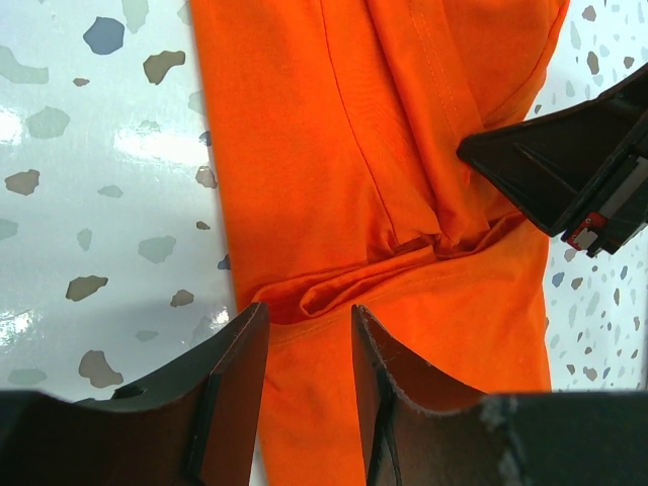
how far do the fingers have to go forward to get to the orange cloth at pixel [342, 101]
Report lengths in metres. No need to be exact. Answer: about 0.11 m
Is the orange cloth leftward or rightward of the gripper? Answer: right
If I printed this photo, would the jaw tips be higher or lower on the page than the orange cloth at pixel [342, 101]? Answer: lower
